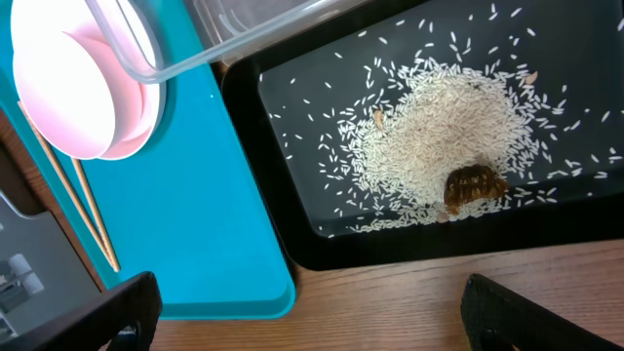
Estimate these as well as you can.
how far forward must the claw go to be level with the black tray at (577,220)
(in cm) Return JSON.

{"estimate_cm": 11.4}

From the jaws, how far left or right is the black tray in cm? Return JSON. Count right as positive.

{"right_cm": 18.5}

